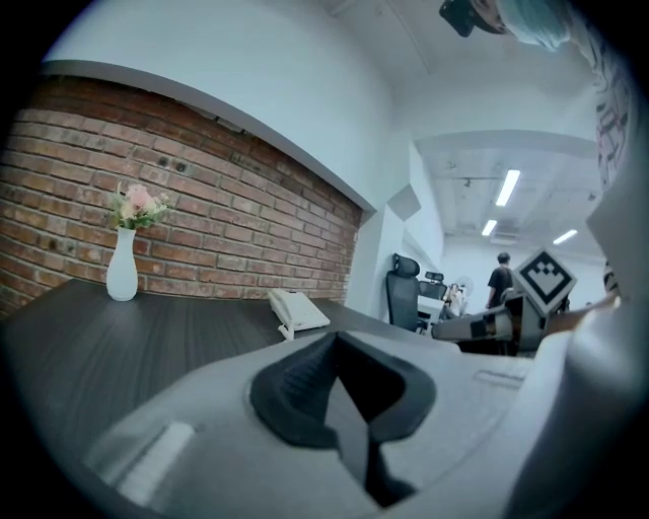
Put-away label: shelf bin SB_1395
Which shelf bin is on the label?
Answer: The label says shelf bin SB_1395.
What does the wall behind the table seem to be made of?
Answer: Reddish-brown brick
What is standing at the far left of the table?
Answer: A white vase with flowers
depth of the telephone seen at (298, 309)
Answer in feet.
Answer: around 1.8ft
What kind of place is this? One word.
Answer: Office
